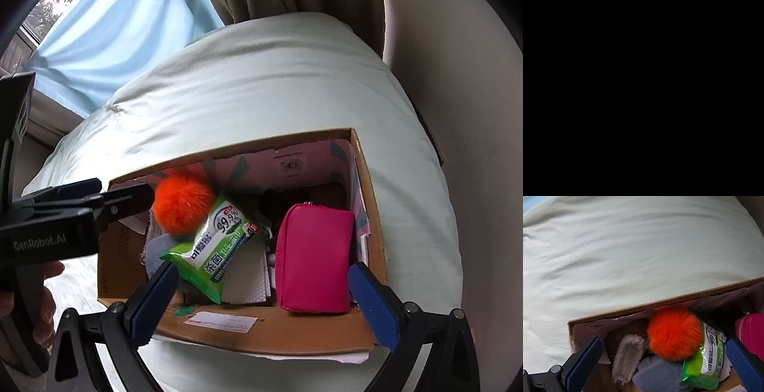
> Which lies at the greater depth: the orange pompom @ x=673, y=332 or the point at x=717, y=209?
point at x=717, y=209
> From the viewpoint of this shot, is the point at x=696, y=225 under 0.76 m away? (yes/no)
Yes
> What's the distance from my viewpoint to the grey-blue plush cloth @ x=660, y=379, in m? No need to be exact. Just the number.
0.16
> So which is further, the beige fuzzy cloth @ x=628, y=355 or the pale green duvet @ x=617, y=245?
pale green duvet
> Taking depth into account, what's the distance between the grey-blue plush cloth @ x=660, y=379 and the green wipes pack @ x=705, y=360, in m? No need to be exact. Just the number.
0.06
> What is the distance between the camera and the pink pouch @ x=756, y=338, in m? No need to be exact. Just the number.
0.17
